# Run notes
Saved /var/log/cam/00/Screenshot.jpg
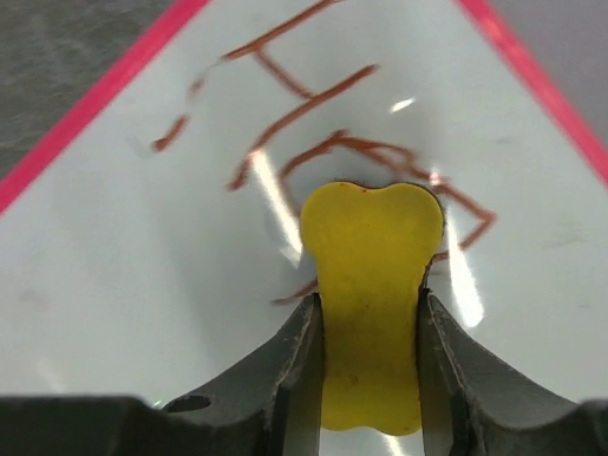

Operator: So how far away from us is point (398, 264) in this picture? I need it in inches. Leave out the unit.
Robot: 5.4
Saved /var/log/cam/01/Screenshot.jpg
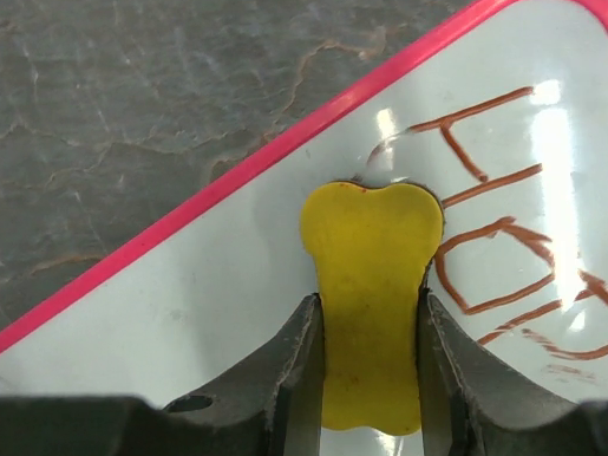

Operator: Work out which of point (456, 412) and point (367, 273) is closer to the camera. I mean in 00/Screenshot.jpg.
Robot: point (456, 412)
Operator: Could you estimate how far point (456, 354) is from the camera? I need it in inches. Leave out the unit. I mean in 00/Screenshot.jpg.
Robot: 3.7
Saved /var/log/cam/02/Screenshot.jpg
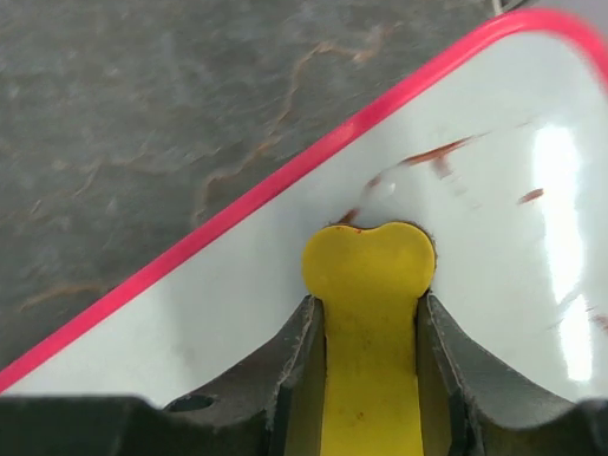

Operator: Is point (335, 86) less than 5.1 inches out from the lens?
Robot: nope
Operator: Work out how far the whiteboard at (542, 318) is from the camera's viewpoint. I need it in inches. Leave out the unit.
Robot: 5.6
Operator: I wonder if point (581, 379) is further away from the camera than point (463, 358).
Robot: yep
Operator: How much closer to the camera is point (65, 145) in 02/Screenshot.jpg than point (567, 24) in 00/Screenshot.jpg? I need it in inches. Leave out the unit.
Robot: 3.7
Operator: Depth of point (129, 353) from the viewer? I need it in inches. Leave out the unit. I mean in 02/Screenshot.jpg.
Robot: 6.7
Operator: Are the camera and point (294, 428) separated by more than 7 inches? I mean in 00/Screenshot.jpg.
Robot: nope
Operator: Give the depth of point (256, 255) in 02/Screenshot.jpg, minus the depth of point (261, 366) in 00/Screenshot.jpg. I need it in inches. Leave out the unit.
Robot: 2.7
